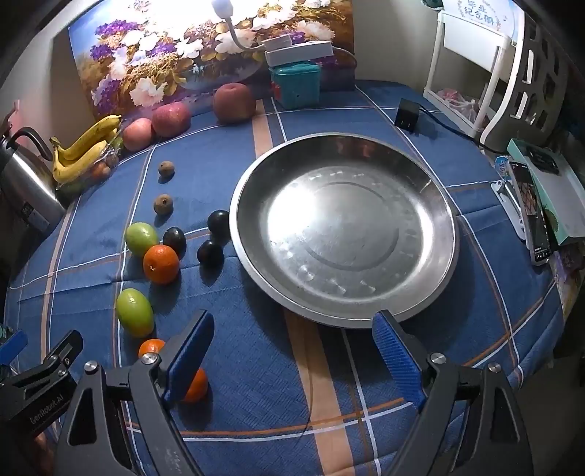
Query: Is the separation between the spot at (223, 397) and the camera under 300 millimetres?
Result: Yes.
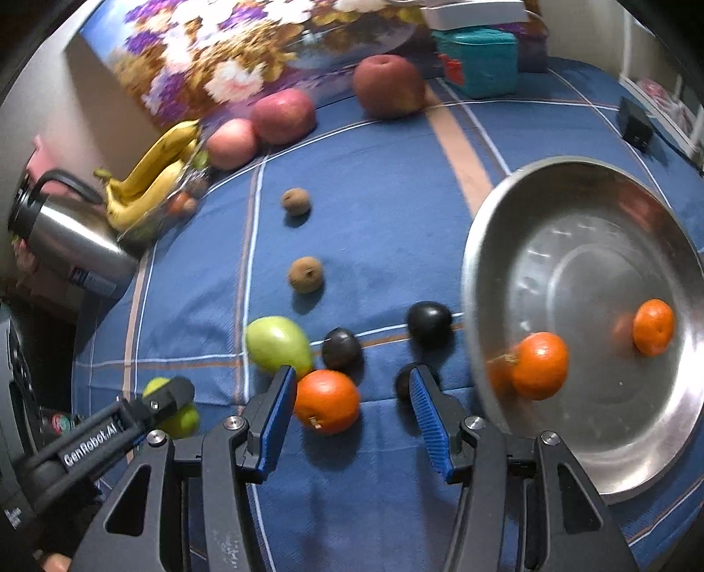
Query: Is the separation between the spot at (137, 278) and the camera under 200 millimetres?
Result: No.
